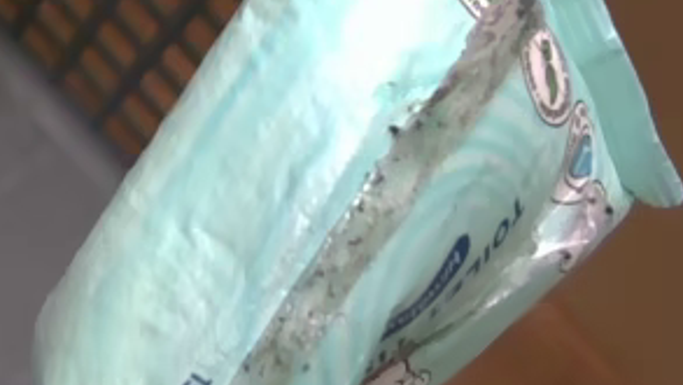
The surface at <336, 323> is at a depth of 7.5 cm.
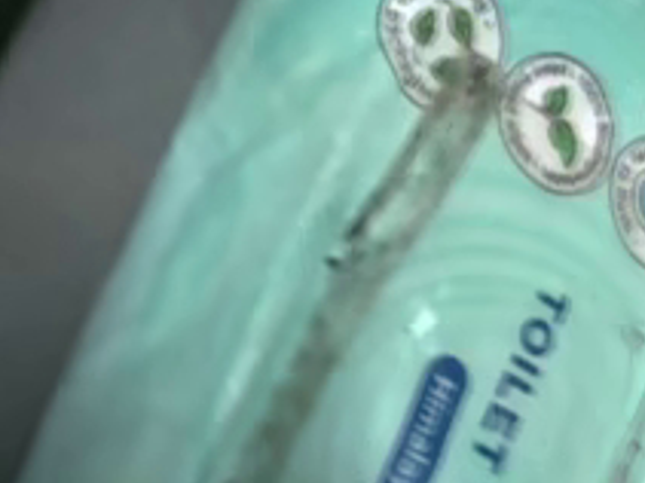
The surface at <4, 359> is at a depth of 10.1 cm.
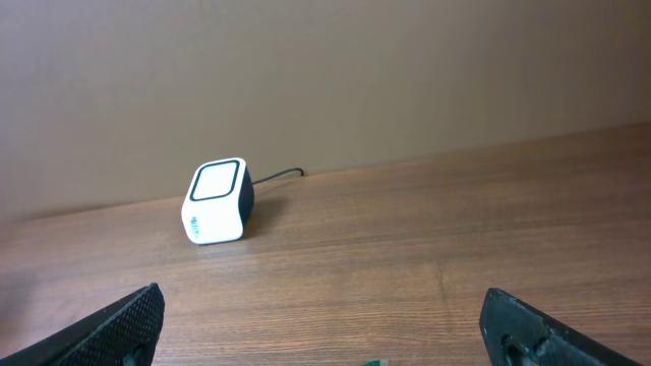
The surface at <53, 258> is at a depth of 56.0 cm.
